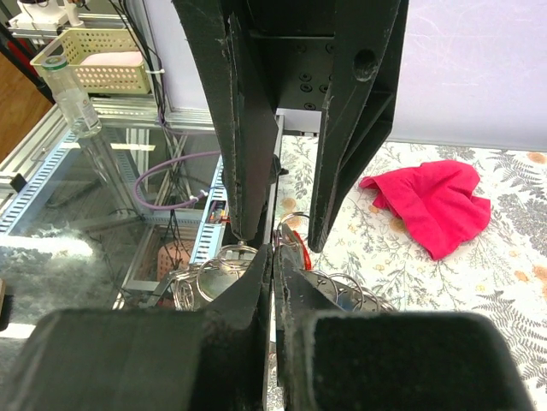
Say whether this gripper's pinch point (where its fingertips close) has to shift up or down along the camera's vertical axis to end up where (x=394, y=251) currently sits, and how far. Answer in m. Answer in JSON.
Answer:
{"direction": "down", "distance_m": 0.054}

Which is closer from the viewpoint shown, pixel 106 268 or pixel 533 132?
pixel 106 268

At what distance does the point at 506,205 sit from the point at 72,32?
1218 mm

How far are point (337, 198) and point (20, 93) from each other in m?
2.395

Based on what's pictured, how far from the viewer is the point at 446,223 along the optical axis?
58.7cm

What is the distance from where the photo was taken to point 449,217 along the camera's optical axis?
1.933 feet

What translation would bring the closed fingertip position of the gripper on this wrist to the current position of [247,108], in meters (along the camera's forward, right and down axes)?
(-0.006, -0.012, -0.062)

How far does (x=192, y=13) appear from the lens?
12.2 cm

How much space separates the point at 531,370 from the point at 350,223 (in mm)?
334

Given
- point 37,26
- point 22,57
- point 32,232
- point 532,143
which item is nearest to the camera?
point 32,232

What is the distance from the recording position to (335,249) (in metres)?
0.581

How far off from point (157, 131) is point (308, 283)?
0.784m

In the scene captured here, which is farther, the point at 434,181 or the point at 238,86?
the point at 434,181

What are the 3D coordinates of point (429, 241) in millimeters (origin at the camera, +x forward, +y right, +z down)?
(572, 263, 56)

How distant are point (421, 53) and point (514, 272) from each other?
0.459 metres

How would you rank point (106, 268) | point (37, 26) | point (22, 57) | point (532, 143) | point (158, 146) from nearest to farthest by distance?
point (106, 268) → point (158, 146) → point (532, 143) → point (37, 26) → point (22, 57)

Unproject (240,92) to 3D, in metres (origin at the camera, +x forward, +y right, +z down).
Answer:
(0.135, -0.015, -0.047)

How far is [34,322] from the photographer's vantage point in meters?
0.488

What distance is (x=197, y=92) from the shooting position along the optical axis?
0.803 m

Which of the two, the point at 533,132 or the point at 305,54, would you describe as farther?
the point at 533,132

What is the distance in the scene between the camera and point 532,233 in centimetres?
61.1

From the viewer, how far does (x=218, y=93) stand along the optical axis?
13.5 cm

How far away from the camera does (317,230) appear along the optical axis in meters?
0.144

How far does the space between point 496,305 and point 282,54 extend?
0.547 m

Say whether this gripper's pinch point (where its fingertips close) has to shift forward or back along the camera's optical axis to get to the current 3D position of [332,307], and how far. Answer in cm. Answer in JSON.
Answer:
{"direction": "back", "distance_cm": 7.0}

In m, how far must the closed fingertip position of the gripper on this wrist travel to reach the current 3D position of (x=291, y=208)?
0.492

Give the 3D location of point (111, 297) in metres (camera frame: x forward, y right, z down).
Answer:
(0.517, -0.257, 0.137)
